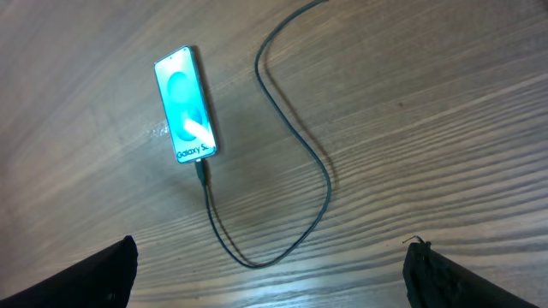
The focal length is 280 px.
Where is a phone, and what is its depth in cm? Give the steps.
Position in the image: (175, 68)
Edge pixels: (172, 53), (198, 158)
Apparent size = sqrt((198 - 172)**2 + (158 - 53)**2) = 108 px
Physical size ~ 14.5 cm
Distance = focal length * physical size / apparent size = 280 * 14.5 / 108 = 37.6 cm
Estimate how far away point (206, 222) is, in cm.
37.7
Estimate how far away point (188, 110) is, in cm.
36.6
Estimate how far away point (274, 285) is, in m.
0.341
